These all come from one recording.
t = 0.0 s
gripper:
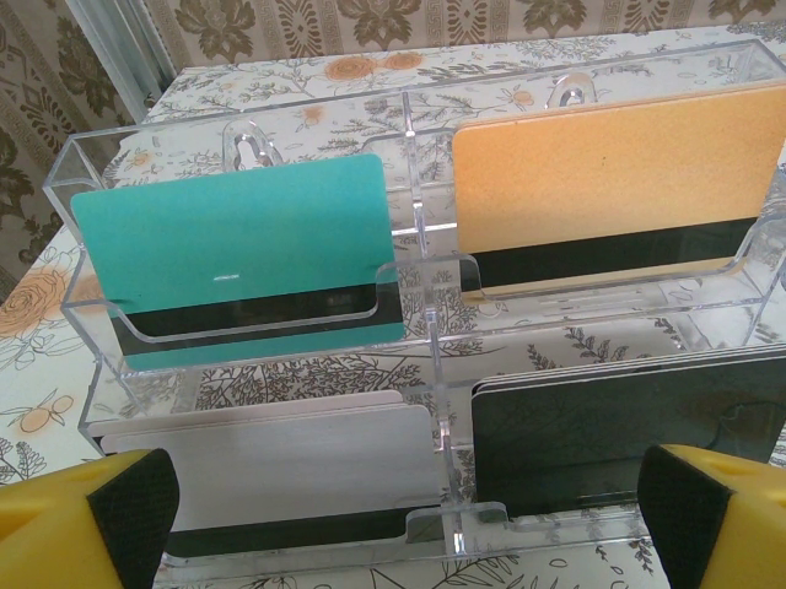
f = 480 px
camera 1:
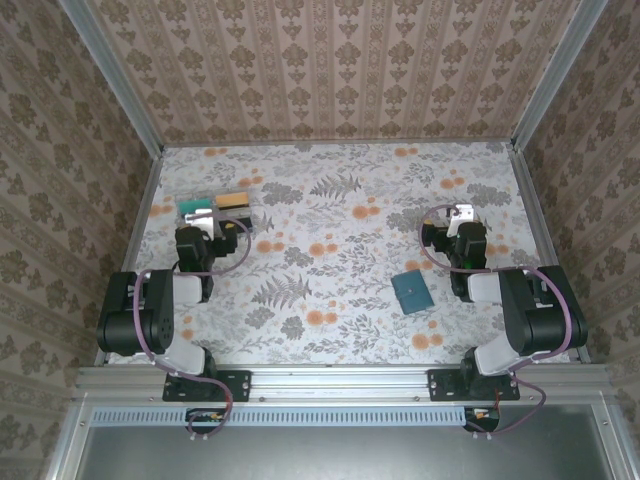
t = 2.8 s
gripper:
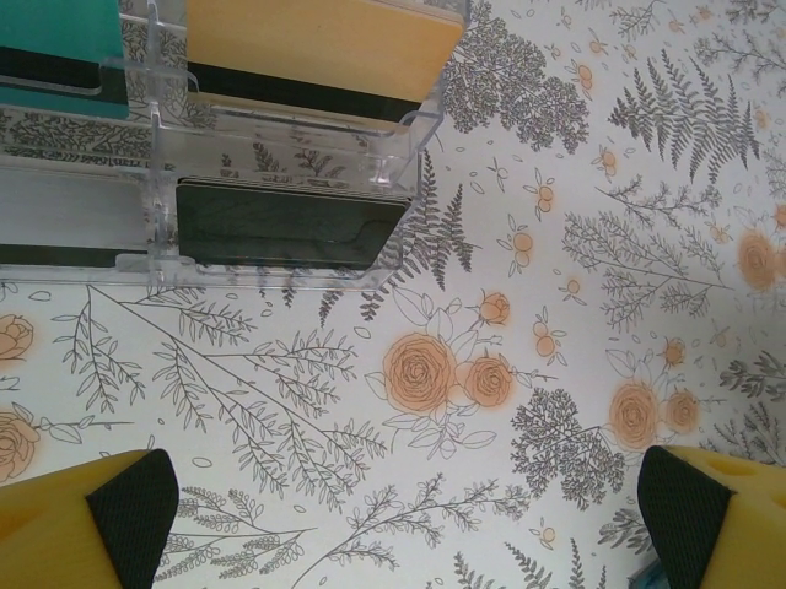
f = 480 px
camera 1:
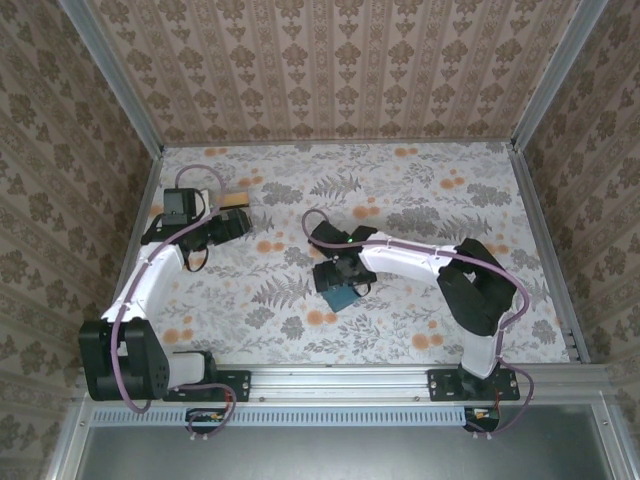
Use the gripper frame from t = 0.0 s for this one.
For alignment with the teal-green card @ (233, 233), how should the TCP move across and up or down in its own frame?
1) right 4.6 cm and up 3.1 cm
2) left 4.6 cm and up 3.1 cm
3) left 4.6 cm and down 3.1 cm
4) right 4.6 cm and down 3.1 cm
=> 2
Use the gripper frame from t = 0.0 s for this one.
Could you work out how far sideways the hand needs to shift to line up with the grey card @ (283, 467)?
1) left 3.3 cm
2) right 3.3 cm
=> 1
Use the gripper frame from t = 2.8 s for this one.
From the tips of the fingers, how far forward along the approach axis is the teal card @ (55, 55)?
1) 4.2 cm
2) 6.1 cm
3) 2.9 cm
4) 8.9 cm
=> 4
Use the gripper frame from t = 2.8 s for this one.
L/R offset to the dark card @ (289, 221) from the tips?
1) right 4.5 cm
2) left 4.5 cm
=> 2
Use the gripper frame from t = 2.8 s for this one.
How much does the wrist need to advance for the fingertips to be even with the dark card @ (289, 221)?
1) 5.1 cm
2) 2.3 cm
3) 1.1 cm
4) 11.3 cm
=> 4
